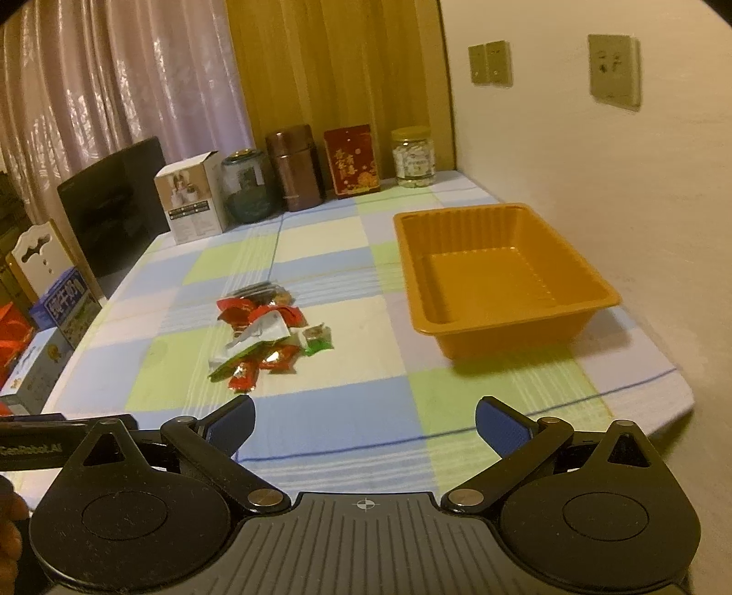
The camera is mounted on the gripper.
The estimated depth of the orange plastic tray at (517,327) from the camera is 29.1 centimetres.
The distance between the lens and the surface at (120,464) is 5.7 centimetres.
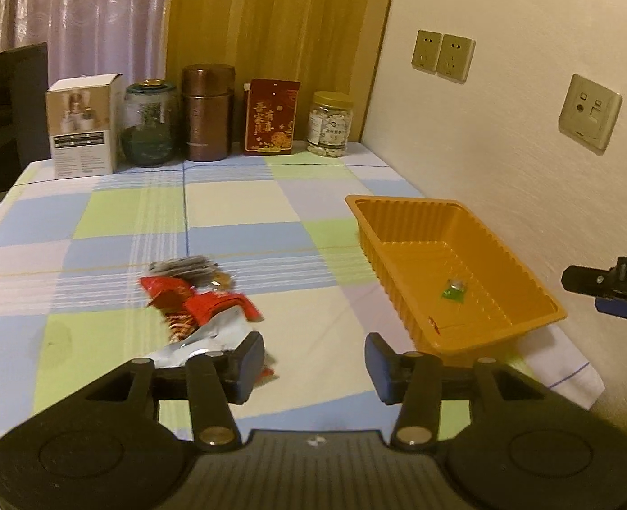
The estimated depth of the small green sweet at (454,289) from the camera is 41.0 centimetres.
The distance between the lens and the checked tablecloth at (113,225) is 44.1 centimetres.
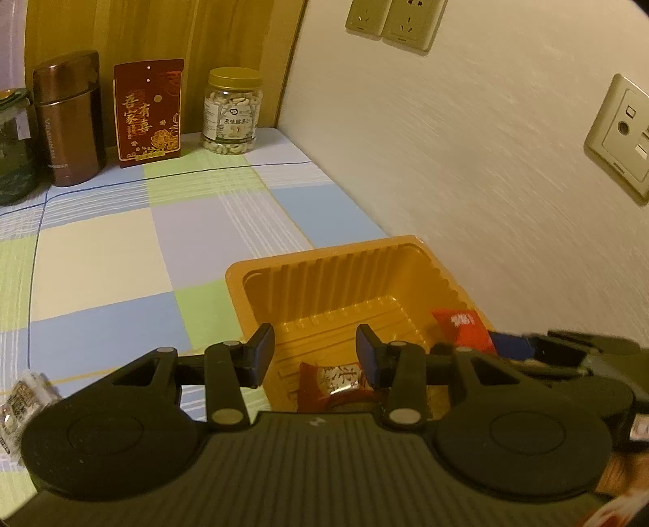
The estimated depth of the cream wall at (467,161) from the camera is 29.8 centimetres.
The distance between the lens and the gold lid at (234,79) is 40.4 centimetres.
